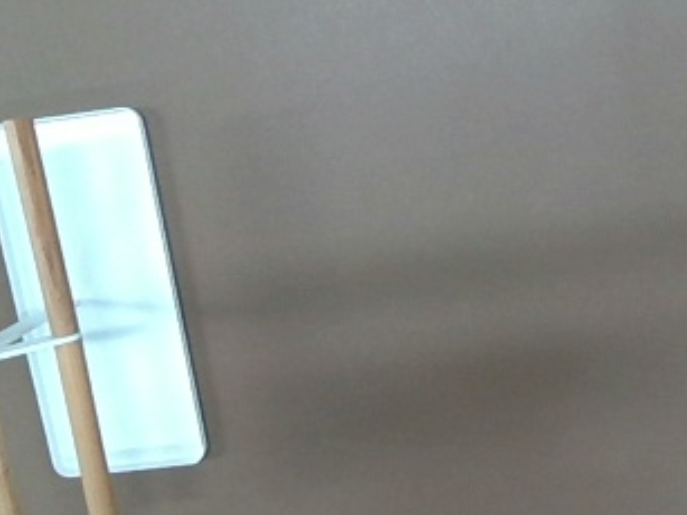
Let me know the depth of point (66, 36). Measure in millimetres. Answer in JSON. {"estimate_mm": 565}
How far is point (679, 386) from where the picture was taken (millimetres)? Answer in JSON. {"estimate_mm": 556}
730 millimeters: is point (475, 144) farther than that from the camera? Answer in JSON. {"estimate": false}
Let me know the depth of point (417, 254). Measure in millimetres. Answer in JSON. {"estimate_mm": 562}
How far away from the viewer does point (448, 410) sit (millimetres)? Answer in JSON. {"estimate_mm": 580}
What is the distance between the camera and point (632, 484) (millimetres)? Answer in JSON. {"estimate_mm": 573}
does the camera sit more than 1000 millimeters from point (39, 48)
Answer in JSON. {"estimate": false}
